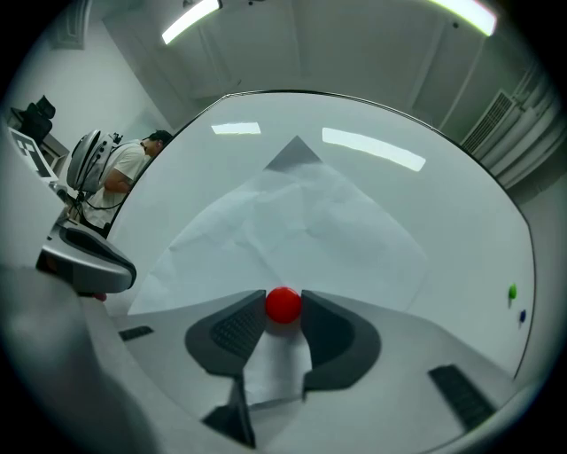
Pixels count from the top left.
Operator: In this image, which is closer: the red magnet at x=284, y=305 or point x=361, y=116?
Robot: red magnet at x=284, y=305
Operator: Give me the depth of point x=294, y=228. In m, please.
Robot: 0.125
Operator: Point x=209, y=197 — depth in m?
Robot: 0.157
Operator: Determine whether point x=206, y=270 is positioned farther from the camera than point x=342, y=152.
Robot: no
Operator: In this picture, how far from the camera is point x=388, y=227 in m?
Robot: 0.111
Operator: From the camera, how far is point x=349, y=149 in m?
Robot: 0.155
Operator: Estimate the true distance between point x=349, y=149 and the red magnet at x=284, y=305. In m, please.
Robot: 0.197
